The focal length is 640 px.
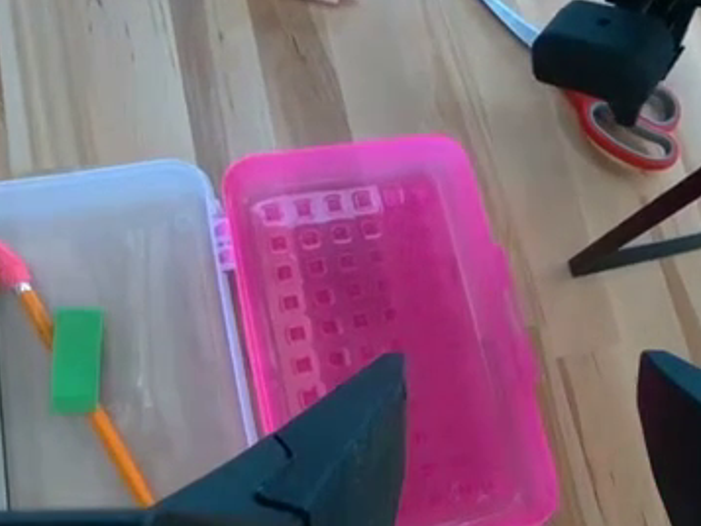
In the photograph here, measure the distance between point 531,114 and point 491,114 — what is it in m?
0.028

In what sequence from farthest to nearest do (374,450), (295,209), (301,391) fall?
1. (295,209)
2. (301,391)
3. (374,450)

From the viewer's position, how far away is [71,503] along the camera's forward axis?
12.55 inches

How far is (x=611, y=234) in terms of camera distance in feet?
1.055

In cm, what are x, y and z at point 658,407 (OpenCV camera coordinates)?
(4.7, 2.2, 9.0)

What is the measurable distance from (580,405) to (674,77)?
0.830 ft

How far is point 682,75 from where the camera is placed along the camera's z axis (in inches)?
16.98

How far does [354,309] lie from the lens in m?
0.355

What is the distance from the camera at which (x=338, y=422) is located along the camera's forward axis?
0.079 metres

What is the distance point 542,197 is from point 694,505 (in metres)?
0.329

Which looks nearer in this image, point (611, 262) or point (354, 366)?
point (354, 366)

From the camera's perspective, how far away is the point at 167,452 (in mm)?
328

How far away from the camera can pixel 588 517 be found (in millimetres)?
336

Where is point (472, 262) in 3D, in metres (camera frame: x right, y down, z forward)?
(0.072, -0.001, 0.369)

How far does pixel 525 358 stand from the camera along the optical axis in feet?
1.162

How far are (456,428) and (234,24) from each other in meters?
0.270

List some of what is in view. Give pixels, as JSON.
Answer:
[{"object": "pink case", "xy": [377, 344]}]

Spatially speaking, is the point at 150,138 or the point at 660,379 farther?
the point at 150,138
